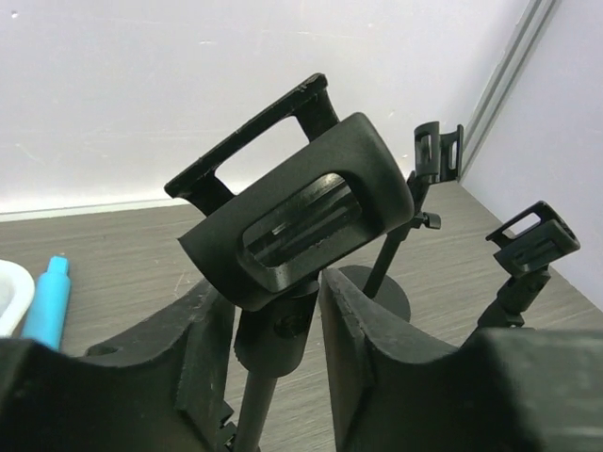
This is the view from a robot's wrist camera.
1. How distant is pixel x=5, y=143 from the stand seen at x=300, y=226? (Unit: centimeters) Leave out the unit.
52.3
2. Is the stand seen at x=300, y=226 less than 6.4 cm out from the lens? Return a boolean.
False
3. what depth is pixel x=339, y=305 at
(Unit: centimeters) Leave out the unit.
10.4
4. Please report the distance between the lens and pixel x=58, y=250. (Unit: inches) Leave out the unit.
18.5
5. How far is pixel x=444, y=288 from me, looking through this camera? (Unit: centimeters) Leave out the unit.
55.6
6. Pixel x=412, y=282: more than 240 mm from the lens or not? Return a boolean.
True
